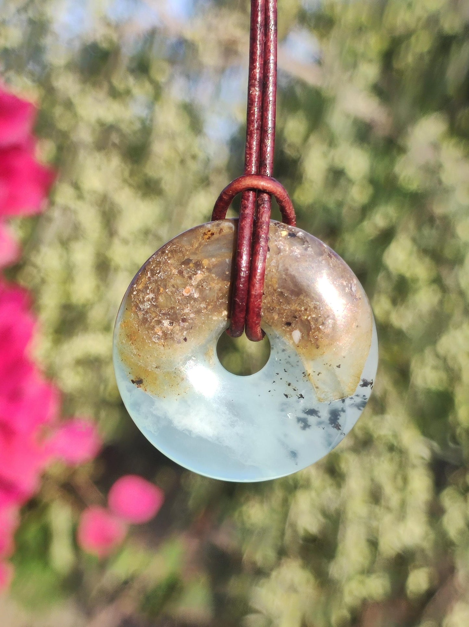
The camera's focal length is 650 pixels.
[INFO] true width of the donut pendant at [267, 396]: 40 mm
